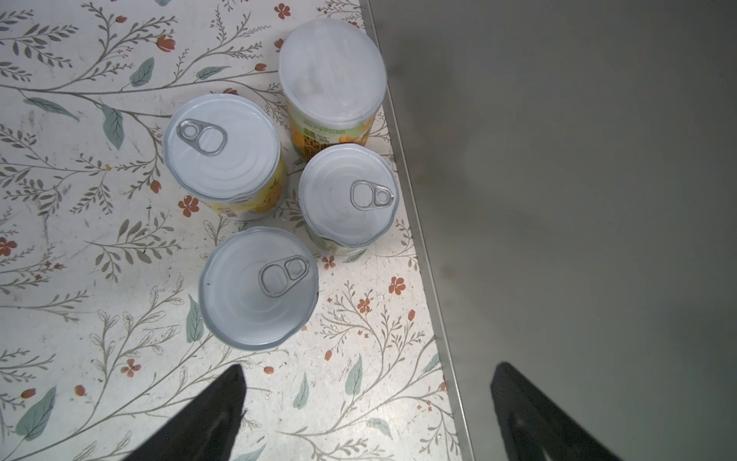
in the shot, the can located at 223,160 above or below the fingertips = above
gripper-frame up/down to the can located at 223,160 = 5 centimeters up
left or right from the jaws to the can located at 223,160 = left
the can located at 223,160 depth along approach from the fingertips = 12 centimeters
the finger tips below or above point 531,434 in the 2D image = above
